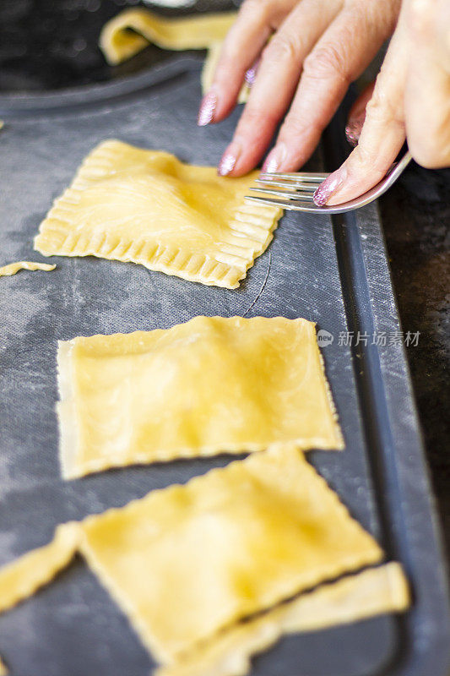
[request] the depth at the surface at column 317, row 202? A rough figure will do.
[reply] approximately 0.35 m
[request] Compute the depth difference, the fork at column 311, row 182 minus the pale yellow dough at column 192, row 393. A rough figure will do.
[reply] approximately 0.06 m
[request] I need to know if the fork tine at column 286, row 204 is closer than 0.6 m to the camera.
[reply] yes
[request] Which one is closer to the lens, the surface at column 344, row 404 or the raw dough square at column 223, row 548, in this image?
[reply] the raw dough square at column 223, row 548
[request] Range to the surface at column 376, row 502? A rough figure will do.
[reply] approximately 0.28 m
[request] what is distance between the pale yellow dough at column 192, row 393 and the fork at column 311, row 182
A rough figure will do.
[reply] approximately 0.10 m
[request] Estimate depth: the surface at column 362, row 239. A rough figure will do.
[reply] approximately 0.35 m
